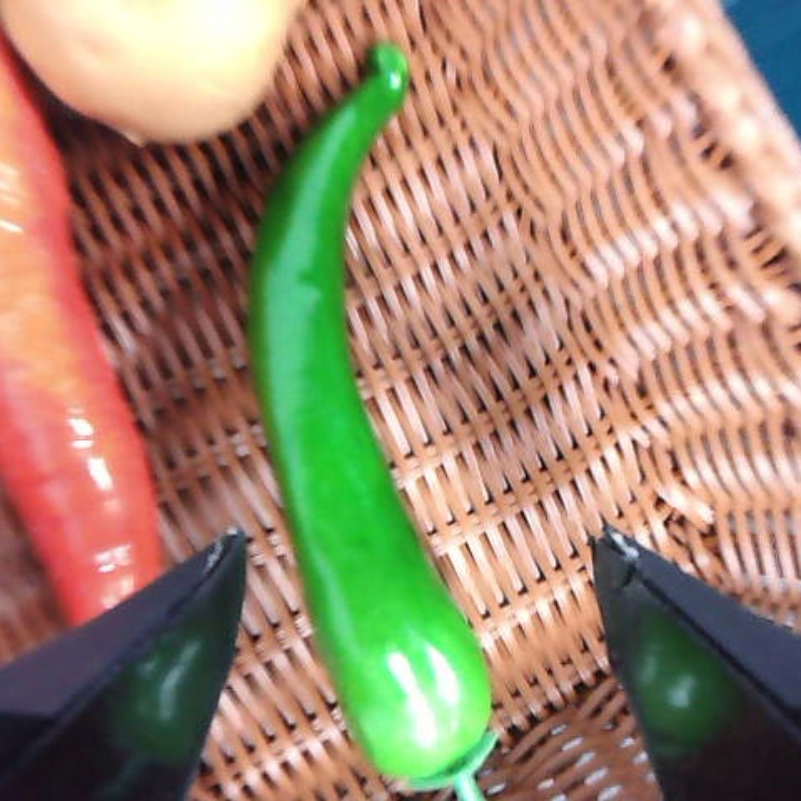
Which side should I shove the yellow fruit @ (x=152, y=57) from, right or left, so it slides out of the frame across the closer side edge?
right
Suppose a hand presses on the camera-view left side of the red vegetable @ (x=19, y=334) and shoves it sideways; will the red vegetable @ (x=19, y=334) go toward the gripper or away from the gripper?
toward the gripper
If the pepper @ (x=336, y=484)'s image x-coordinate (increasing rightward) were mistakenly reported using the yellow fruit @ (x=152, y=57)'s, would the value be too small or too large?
too small
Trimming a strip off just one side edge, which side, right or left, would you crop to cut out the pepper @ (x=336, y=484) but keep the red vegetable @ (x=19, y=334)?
right
